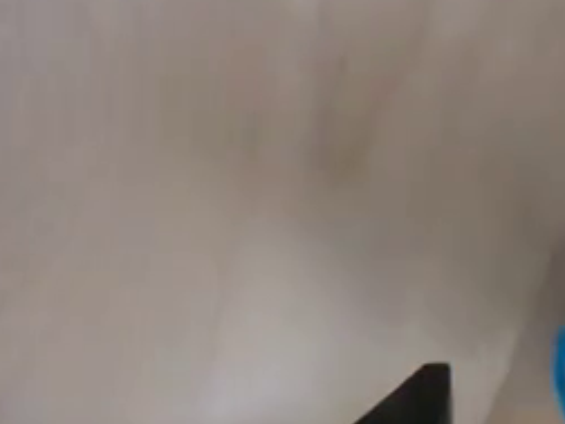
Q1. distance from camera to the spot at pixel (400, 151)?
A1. Estimated at 10.1 cm.

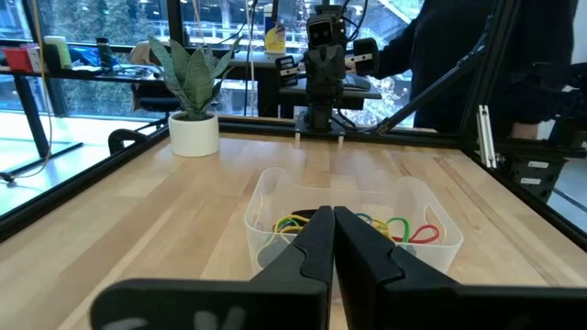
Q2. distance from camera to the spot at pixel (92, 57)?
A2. Estimated at 200.7 cm.

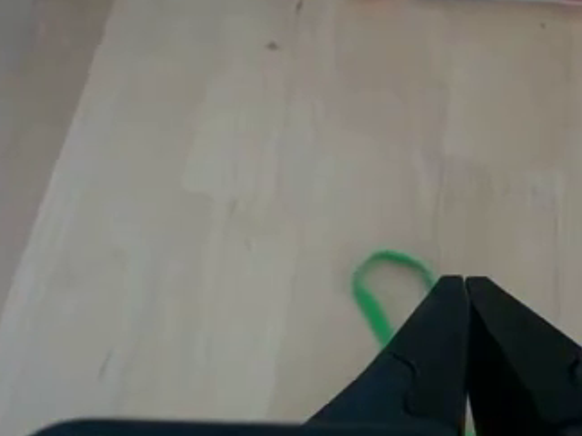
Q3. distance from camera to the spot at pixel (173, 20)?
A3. Estimated at 24.1 cm.

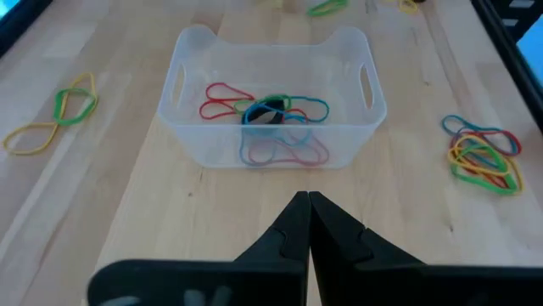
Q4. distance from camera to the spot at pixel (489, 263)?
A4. Estimated at 24.5 cm.

